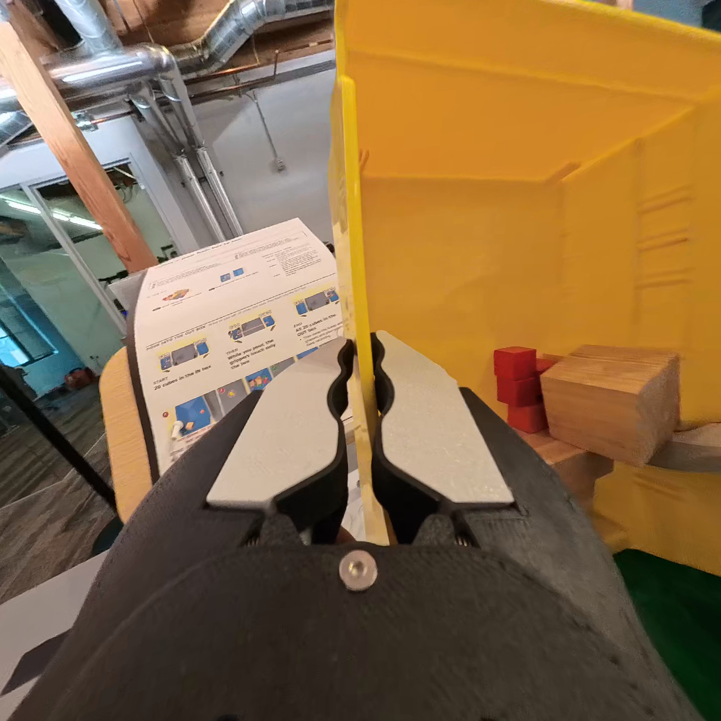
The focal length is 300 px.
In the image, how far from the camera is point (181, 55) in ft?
8.37

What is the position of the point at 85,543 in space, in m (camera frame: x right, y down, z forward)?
(-1.545, 1.027, 1.696)

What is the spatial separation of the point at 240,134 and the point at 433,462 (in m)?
4.87

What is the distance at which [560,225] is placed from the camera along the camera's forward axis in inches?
9.09

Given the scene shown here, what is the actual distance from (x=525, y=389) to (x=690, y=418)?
9.2 centimetres

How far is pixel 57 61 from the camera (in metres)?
2.00

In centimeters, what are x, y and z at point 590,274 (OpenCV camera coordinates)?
(16.9, -6.3, 22.1)

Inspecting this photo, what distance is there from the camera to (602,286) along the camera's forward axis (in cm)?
21.6

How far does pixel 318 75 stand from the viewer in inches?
151.15

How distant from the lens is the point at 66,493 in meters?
2.30

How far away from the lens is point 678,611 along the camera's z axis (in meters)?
0.24

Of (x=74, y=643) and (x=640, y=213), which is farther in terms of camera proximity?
(x=640, y=213)

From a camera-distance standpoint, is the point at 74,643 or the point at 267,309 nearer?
the point at 74,643

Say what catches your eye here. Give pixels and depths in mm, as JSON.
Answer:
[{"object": "printed instruction sheet", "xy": [234, 312], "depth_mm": 398}, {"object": "yellow box", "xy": [507, 242], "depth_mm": 222}]

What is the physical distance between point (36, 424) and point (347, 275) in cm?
189.4

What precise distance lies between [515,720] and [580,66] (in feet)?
0.78

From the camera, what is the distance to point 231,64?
10.010 feet

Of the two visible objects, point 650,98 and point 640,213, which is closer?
point 650,98
